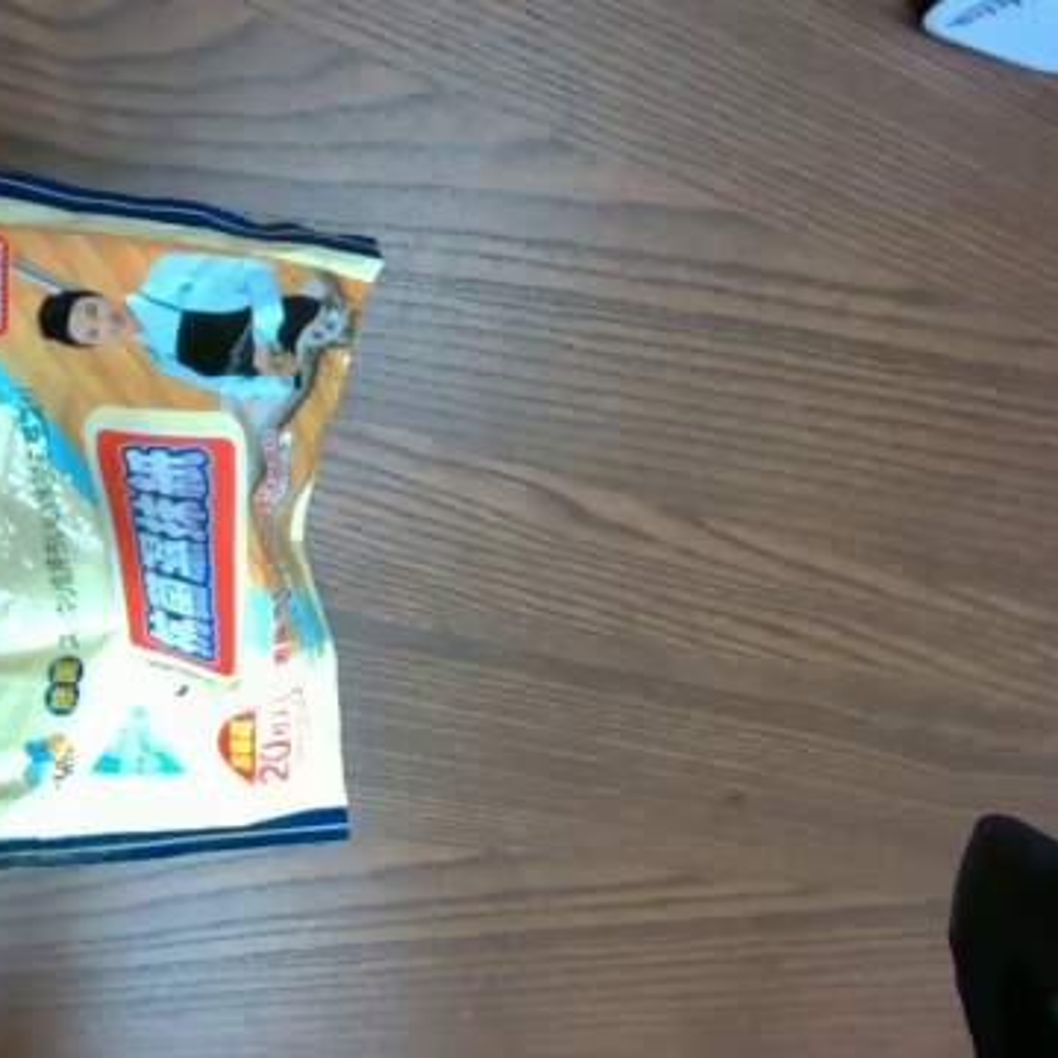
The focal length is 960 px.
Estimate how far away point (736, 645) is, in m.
0.424
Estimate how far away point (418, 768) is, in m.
0.392
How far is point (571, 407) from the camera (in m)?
0.374
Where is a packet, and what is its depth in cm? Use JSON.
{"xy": [148, 318], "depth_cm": 27.9}
